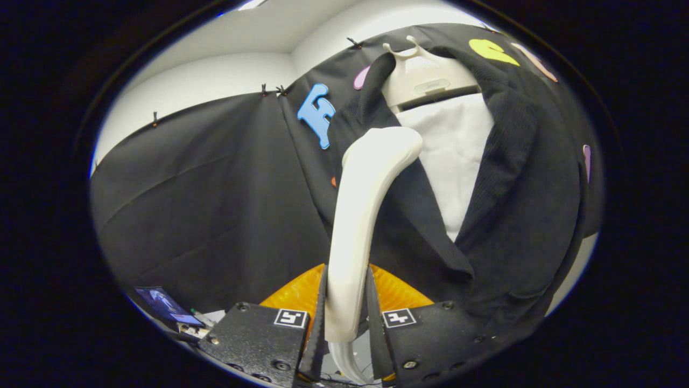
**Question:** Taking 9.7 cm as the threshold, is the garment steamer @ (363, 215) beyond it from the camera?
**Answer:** yes

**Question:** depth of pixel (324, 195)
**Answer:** roughly 89.8 cm

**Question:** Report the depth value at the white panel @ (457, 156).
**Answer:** roughly 16.6 cm

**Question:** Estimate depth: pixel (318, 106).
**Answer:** roughly 74.7 cm

